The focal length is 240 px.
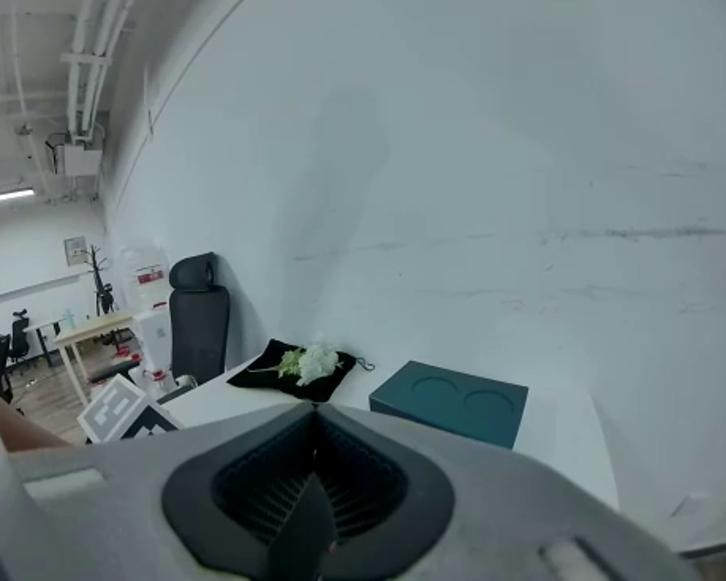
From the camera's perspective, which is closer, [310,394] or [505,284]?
[505,284]

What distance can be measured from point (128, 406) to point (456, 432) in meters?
0.39

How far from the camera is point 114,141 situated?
1554 mm

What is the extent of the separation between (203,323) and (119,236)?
2.74m

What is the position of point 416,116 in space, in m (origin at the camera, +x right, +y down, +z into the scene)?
(0.122, -0.355, 0.434)

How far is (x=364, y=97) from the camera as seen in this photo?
0.46 m

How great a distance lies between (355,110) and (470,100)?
0.837 feet

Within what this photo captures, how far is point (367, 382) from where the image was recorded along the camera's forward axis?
57.4 cm

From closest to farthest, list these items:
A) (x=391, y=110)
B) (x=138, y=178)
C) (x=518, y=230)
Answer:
1. (x=518, y=230)
2. (x=391, y=110)
3. (x=138, y=178)

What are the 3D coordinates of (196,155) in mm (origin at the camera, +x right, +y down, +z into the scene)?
(-717, -611, 823)

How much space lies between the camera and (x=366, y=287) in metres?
0.60

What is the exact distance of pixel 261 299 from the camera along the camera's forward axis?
2.688 ft

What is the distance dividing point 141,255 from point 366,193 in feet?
5.01

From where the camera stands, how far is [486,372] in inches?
19.68

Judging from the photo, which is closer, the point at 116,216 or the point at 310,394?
the point at 310,394

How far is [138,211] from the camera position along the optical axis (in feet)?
4.65

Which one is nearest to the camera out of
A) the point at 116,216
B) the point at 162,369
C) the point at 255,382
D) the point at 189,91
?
the point at 255,382

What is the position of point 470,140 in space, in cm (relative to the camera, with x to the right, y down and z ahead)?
(21.3, -28.1, 40.5)

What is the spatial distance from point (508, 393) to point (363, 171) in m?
0.53

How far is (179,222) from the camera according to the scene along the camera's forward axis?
1.04 meters

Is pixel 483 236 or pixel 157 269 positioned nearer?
pixel 483 236

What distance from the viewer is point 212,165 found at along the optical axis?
30.80 inches

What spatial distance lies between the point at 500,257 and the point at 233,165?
0.87m
